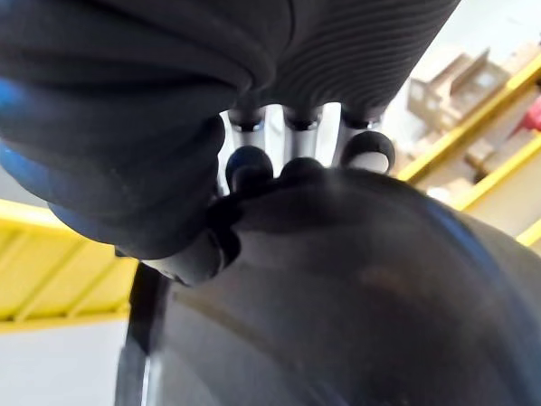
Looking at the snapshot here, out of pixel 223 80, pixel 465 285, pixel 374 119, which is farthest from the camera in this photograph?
pixel 374 119

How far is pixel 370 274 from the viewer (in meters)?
0.09

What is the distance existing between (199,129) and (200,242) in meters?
0.04

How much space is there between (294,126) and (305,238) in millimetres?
52

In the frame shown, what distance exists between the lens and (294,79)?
79 millimetres

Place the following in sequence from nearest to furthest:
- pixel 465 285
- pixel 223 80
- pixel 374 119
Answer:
pixel 223 80 < pixel 465 285 < pixel 374 119

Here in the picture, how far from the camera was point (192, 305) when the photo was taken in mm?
98

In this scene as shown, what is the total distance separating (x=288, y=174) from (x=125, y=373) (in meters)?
0.12

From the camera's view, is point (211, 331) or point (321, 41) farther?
point (211, 331)

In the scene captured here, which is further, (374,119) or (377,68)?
(374,119)

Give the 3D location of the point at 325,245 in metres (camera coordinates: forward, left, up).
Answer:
(0.093, -0.018, -0.014)

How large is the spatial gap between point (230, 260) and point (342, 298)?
41 millimetres

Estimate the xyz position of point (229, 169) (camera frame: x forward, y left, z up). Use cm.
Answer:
(12.3, 1.9, 1.5)

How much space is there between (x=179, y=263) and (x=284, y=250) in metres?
0.04

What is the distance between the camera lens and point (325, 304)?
0.282 ft

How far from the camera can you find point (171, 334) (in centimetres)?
9.4

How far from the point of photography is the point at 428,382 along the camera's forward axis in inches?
2.86

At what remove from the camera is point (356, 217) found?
0.09 m

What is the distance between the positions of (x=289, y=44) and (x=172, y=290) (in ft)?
0.29

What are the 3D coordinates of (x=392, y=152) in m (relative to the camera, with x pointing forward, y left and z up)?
(0.119, -0.051, 0.021)

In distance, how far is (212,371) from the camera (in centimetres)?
8.8

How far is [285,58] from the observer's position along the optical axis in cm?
6.9
